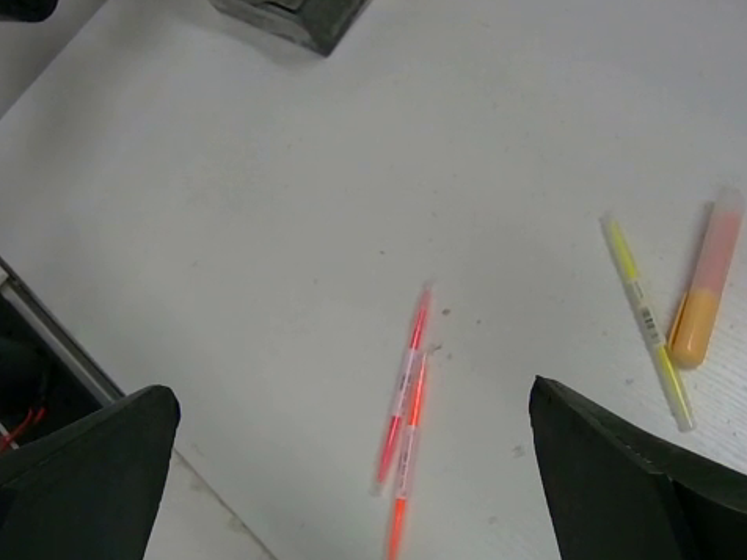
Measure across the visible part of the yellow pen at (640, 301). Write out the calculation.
True span ~ 15.3 cm
Edges: (607, 215), (690, 431)
Apparent span = sqrt((690 - 607)**2 + (431 - 215)**2) = 231 px
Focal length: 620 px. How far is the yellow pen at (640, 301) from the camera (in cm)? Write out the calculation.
Depth = focal length * true span / apparent span = 620 * 15.3 / 231 = 41.1 cm
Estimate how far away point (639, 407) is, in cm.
38.6
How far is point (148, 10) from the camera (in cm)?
64.3
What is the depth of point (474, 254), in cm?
45.0
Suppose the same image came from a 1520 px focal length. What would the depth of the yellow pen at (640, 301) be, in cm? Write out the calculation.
Depth = focal length * true span / apparent span = 1520 * 15.3 / 231 = 100.7 cm
